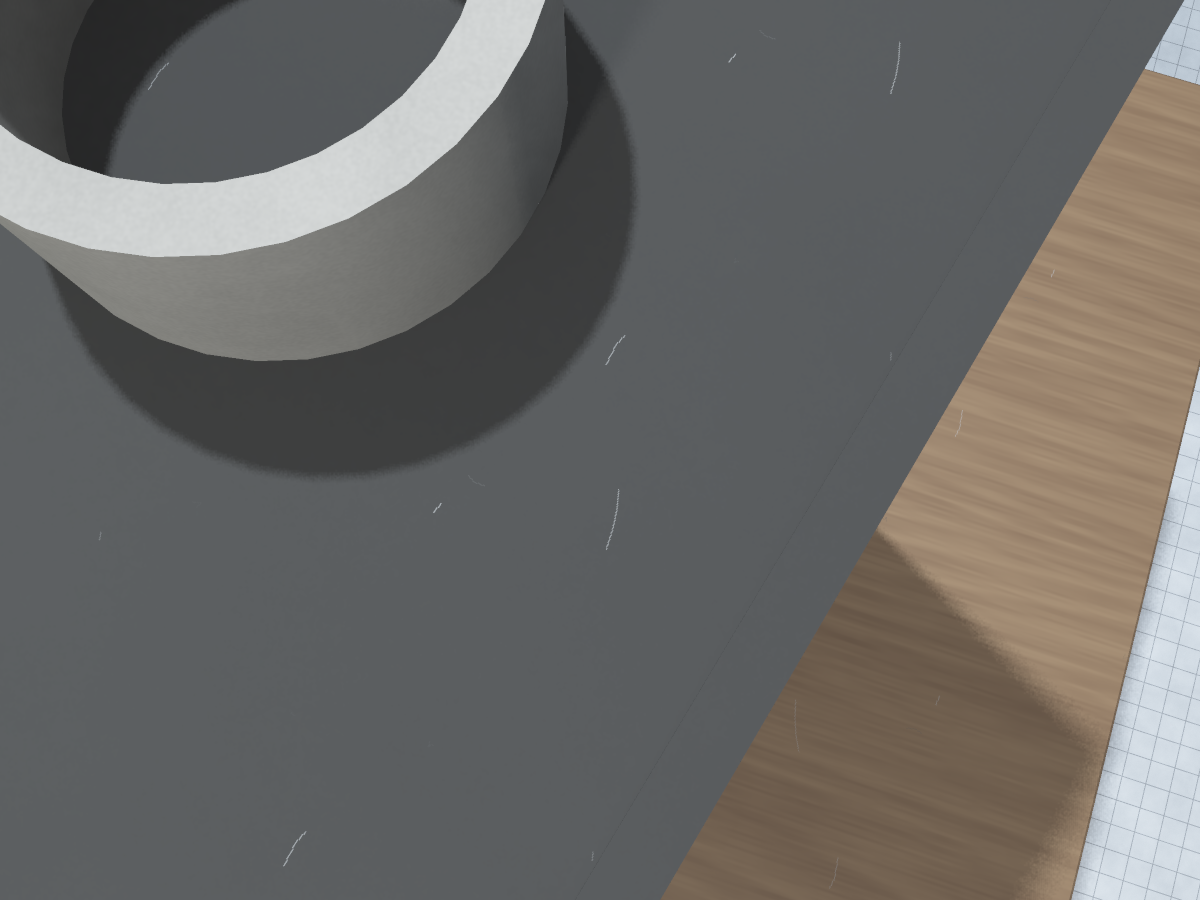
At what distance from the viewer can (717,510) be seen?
0.649ft

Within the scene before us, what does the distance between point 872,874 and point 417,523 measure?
619 mm

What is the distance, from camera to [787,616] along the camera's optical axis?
7.64 inches

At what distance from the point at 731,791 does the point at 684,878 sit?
2.25 inches

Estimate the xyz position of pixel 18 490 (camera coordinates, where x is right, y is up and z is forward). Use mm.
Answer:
(-92, -6, 199)

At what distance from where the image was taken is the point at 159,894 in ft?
0.611

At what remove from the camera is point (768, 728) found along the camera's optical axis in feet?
2.473

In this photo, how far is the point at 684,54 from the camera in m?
0.214

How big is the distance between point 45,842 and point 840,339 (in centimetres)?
14.5

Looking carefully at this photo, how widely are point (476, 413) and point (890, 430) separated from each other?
0.066 metres

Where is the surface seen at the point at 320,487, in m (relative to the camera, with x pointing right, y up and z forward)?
(-0.044, -0.006, 0.199)

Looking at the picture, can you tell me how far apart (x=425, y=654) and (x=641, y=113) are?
9.6 centimetres

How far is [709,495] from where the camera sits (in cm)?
19.8

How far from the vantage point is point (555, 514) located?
0.198m

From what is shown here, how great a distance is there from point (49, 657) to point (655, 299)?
110mm

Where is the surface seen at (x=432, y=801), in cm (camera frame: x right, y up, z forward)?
(-2.5, -5.3, 18.9)

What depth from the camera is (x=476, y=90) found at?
16.0cm

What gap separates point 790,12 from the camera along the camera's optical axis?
215 mm
